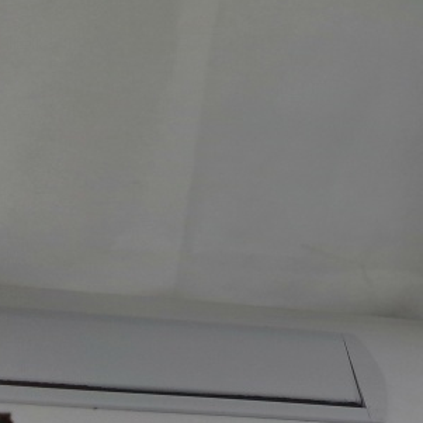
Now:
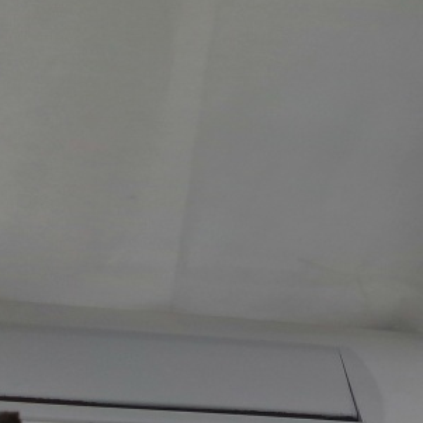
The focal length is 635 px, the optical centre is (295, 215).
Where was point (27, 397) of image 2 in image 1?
[32, 381]
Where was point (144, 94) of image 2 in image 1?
[147, 79]
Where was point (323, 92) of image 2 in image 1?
[329, 76]
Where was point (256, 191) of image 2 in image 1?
[260, 177]
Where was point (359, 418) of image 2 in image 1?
[363, 404]
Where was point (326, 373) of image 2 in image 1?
[330, 359]
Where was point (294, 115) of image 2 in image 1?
[299, 101]
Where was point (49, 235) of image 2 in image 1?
[53, 220]
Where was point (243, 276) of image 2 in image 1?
[247, 262]
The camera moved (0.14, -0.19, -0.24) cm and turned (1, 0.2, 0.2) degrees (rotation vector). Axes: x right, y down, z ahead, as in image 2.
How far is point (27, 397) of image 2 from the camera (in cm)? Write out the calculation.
Match in image 1: (32, 381)
Lens distortion: small
Without the rotation = (32, 381) rotated by (-1, -0.2, -0.2) degrees = (29, 394)
Disparity in y = 394 − 397 = -3 px, too small to triangulate
Depth ≈ 42.2 cm
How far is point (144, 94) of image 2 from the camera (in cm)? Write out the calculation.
Match in image 1: (147, 79)
Lens distortion: small
Without the rotation = (147, 79) rotated by (-1, -0.2, -0.2) degrees = (145, 91)
Disparity in y = 91 − 94 = -3 px, too small to triangulate
Depth ≈ 48.9 cm
